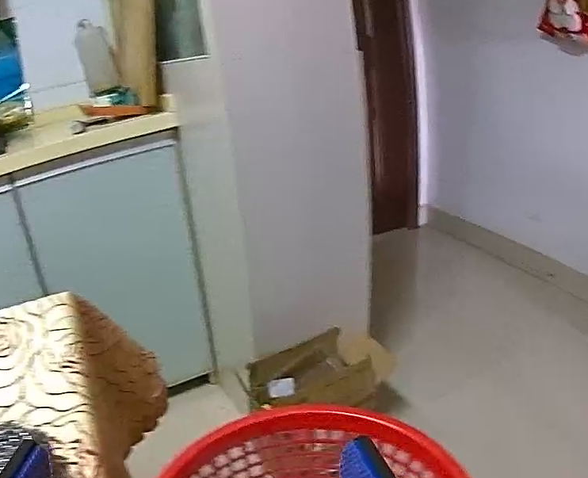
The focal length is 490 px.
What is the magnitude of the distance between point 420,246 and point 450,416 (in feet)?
3.619

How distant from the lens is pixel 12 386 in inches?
13.80

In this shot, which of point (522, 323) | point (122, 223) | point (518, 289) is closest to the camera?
point (122, 223)

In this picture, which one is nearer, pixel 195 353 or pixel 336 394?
pixel 336 394

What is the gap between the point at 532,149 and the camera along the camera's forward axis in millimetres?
1823

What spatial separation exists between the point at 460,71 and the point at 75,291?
1816mm

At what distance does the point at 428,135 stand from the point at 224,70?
5.551 feet

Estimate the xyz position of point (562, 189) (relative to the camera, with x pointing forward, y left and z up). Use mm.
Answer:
(1743, -1081, 239)

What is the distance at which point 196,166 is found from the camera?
3.440 ft

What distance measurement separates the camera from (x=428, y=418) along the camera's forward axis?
3.970 ft

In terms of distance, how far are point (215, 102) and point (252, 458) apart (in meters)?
0.700

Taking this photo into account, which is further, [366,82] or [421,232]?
[421,232]

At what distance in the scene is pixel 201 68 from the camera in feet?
2.894

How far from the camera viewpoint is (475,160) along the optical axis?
6.920ft

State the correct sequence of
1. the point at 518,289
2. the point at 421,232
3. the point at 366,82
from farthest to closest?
the point at 421,232
the point at 366,82
the point at 518,289

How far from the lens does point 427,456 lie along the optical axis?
0.951 feet

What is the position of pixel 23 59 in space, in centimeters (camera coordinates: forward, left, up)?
(129.9, 80.6, 60.5)

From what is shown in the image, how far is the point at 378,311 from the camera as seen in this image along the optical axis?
172.0 centimetres

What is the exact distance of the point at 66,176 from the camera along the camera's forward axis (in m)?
0.979

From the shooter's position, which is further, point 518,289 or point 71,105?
point 518,289

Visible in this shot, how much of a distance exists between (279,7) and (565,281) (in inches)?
62.46

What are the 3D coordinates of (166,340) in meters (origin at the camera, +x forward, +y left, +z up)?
(1.242, 0.335, -0.267)

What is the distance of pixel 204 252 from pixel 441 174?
1.544 metres
